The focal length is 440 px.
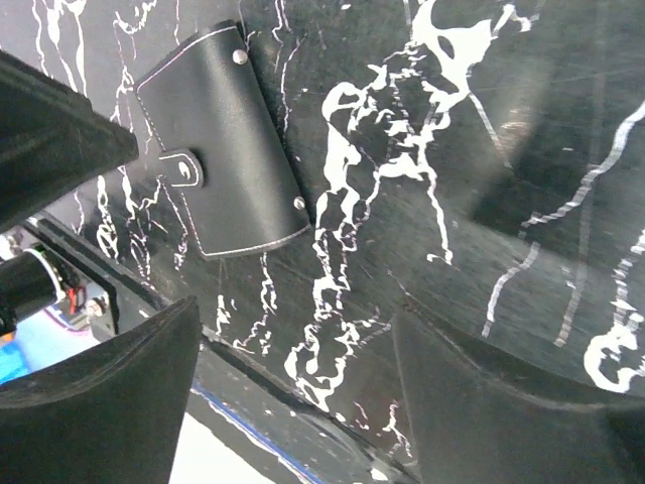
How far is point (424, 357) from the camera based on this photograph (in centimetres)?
10.8

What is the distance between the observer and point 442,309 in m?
0.210

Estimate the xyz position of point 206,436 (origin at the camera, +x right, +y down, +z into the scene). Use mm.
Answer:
(-119, 197, 435)

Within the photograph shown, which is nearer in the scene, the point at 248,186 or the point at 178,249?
the point at 248,186

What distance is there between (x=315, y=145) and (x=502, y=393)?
0.157m

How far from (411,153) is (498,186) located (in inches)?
1.43

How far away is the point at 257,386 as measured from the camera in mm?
344

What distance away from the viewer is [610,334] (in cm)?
17.3

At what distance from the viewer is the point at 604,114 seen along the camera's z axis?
0.467ft

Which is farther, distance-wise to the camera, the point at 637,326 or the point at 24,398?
the point at 637,326

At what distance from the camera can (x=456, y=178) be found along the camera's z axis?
0.584 ft

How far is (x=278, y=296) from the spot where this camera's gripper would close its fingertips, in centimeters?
12.7

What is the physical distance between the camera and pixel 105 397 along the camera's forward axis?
73 millimetres

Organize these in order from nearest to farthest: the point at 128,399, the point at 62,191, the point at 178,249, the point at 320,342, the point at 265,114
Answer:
the point at 128,399
the point at 62,191
the point at 265,114
the point at 320,342
the point at 178,249

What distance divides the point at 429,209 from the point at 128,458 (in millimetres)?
147

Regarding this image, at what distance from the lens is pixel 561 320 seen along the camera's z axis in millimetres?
181

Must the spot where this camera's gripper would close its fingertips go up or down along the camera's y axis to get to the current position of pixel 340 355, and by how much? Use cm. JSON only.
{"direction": "down", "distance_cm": 5.0}

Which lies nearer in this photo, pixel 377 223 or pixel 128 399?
pixel 128 399

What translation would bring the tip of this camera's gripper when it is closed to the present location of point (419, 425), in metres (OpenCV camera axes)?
(0.040, 0.028, -0.035)

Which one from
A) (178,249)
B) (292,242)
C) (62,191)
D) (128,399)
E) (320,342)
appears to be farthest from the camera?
(178,249)

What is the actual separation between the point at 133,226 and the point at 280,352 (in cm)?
15.0

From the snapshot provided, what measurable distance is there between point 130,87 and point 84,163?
0.112 meters

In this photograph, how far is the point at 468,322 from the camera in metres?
0.206

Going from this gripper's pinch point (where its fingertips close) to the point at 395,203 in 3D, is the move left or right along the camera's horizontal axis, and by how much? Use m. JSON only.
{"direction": "right", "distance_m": 0.048}

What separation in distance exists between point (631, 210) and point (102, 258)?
1.281 feet

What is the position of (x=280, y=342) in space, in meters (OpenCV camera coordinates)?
(-0.029, 0.068, 0.294)

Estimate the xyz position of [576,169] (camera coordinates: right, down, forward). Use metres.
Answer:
(0.087, -0.025, 0.153)
